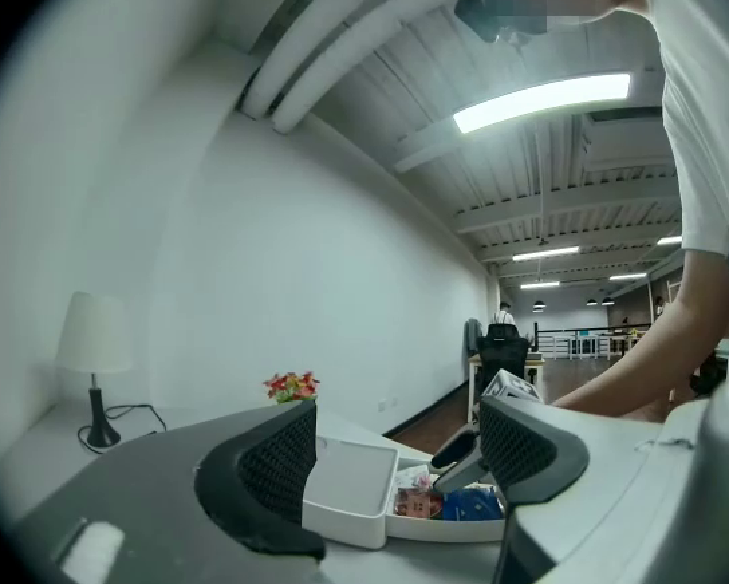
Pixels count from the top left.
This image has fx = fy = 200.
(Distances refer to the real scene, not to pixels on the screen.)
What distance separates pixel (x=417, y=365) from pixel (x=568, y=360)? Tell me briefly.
Roughly 426 cm in a straight line.
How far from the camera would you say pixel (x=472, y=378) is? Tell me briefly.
Maybe 189 cm.
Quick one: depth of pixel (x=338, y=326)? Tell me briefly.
I'd say 143 cm.
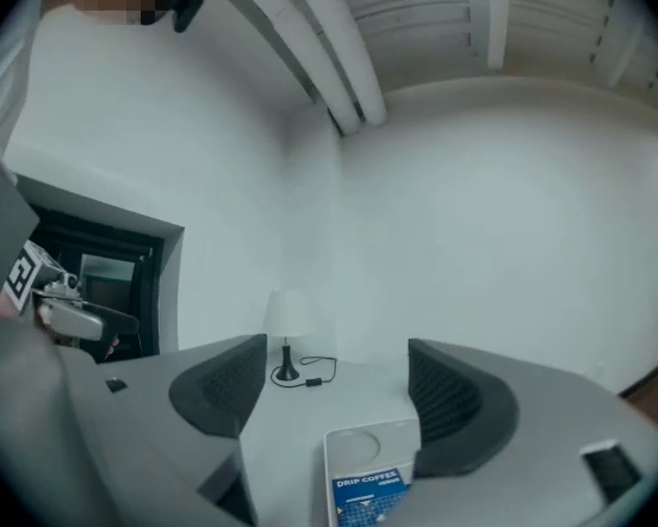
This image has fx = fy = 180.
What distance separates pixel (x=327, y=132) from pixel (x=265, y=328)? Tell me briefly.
Roughly 132 cm in a straight line.
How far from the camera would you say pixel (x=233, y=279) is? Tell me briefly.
Maybe 81 cm.
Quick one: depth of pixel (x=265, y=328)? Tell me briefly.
I'd say 69 cm.
